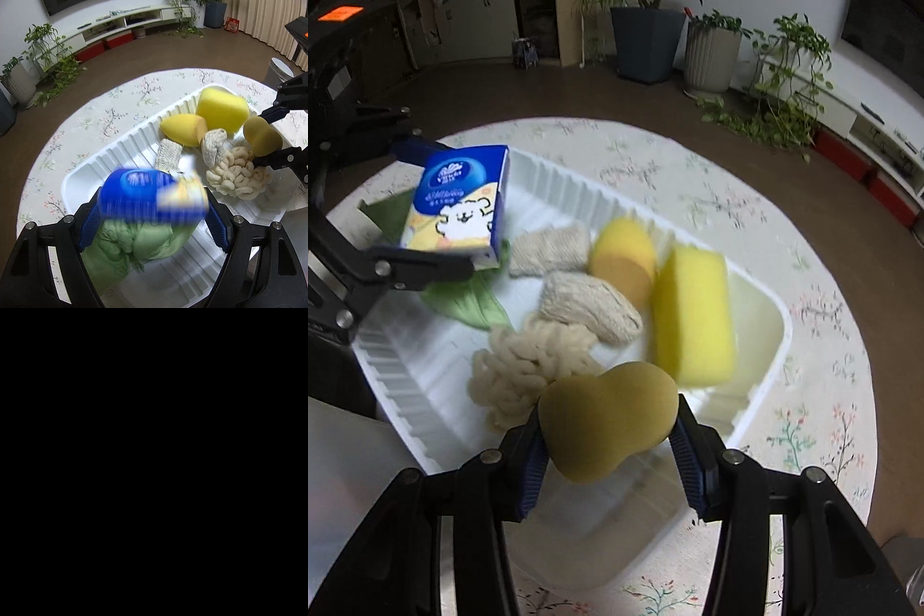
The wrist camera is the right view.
> Measure how much further back pixel <617, 153> is relative to pixel <804, 430>. I need it in centimeters. Leave out the unit.
10.7
> From the camera, how far is the tan gourd-shaped sponge located at <608, 418> in centimeters? Leave out the unit.
8.5
> i need the depth for the blue tissue pack located at <456, 203>
I need it in centimeters. Leave out the unit.
11.9
> What's the difference between how far pixel <740, 101> is and how far pixel <559, 284> is from the camera in centimeters? Leave out the unit.
109.9
> Of the two, pixel <584, 252> and pixel <647, 197>, which one is farther back?
pixel <647, 197>
> Find the distance between pixel <481, 253> and the camera. I need it in centimeters. Leave out the unit.
12.1
